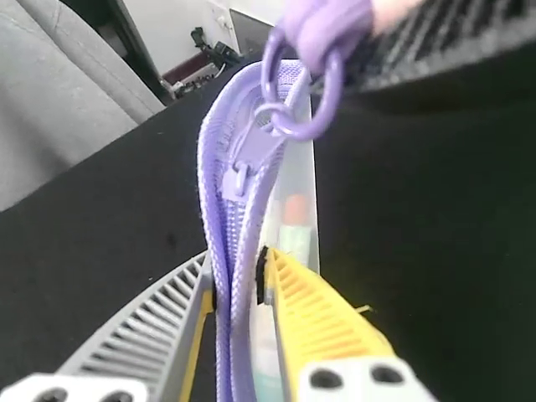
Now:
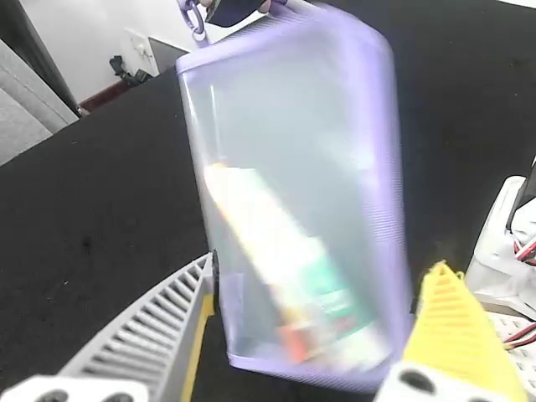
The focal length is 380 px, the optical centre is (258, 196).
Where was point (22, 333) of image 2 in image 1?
hidden
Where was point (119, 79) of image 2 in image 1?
[199, 51]
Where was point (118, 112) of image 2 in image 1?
[198, 108]
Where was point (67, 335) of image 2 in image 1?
hidden
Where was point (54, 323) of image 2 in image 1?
hidden
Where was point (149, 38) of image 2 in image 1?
[230, 10]
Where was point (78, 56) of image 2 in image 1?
[162, 29]
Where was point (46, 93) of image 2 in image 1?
[132, 80]
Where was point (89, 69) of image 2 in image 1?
[171, 42]
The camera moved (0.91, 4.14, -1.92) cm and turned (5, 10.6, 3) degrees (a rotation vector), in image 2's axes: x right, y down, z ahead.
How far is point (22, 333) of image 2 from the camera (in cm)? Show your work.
Same point in image 1: hidden, so can't triangulate
Estimated depth ~ 28.3 cm
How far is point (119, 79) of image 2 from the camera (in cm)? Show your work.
Same point in image 1: (199, 51)
Lens distortion: small
Without the rotation = (199, 51) rotated by (-5, -10.6, -3) degrees = (120, 87)
Parallax in y = 87 - 79 = 8 px, too small to triangulate
Estimated depth ~ 160.8 cm
